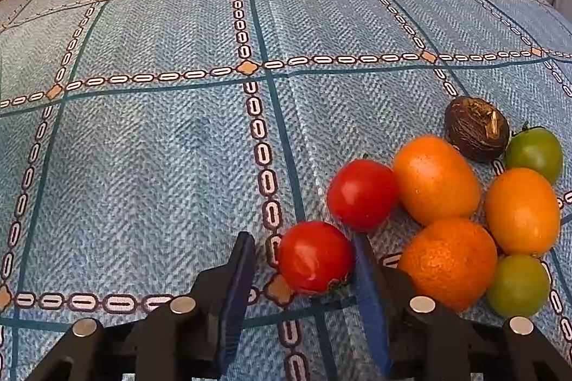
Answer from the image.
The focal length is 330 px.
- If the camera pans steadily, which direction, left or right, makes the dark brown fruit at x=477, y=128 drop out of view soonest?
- left
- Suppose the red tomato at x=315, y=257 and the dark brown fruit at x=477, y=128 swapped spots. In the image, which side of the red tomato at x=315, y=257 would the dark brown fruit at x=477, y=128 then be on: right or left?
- left
